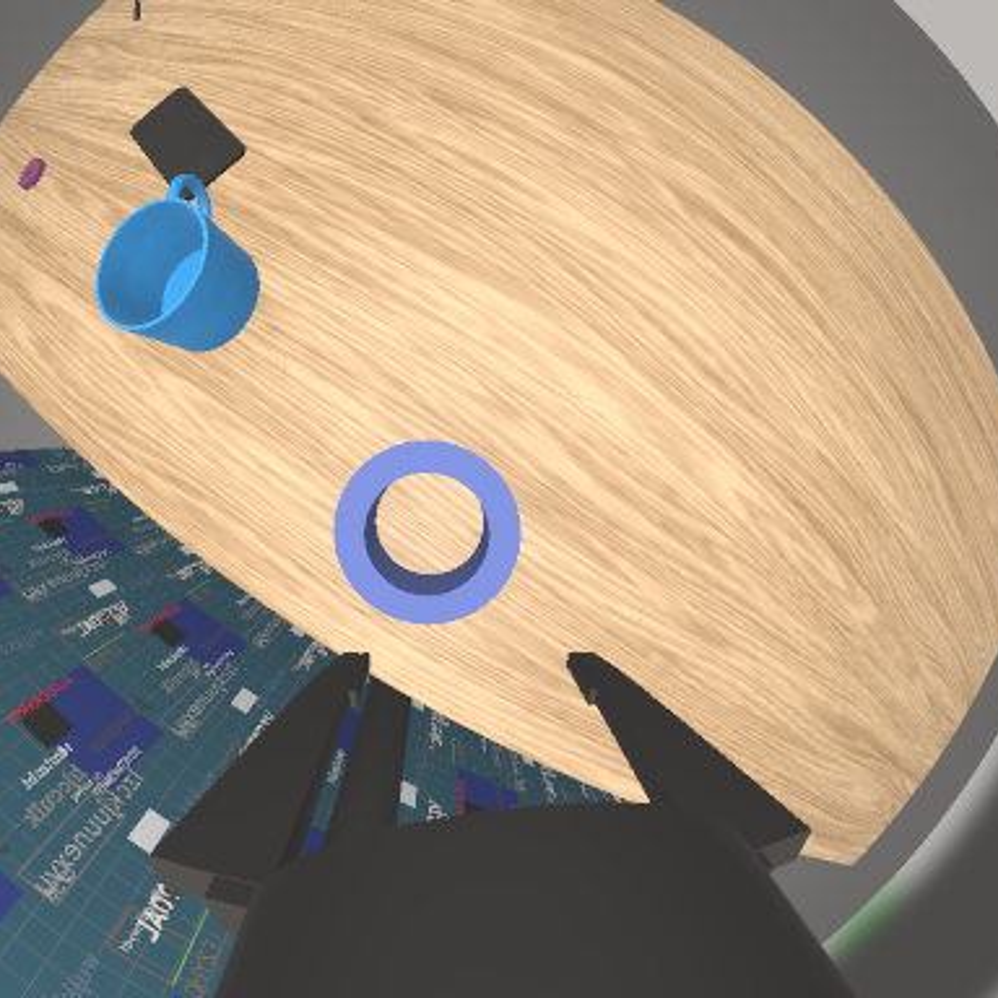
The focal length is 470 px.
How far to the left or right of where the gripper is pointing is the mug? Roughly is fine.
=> left: 23 centimeters
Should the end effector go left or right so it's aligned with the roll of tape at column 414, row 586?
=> left
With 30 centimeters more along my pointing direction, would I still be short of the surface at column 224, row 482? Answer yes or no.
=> no
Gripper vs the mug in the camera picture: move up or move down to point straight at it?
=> up
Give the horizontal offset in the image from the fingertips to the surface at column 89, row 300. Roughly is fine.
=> left: 33 centimeters
